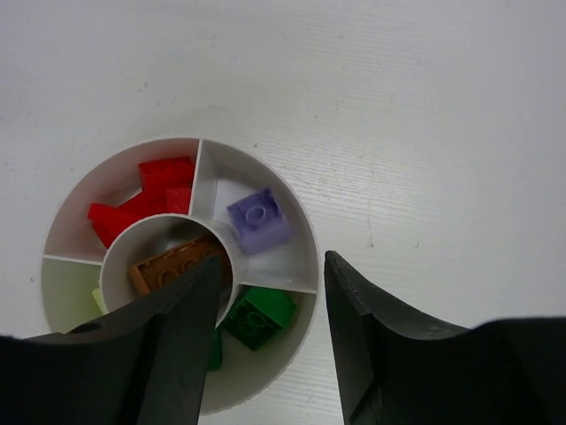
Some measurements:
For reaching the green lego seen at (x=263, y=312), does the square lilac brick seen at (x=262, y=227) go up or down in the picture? Down.
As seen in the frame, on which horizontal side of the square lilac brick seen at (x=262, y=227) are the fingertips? Right.
